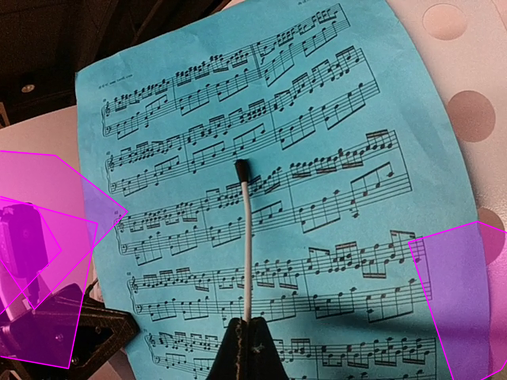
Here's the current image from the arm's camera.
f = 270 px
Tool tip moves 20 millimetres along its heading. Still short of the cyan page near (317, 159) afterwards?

yep

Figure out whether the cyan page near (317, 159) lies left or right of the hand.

right

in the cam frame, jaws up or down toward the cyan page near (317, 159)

up

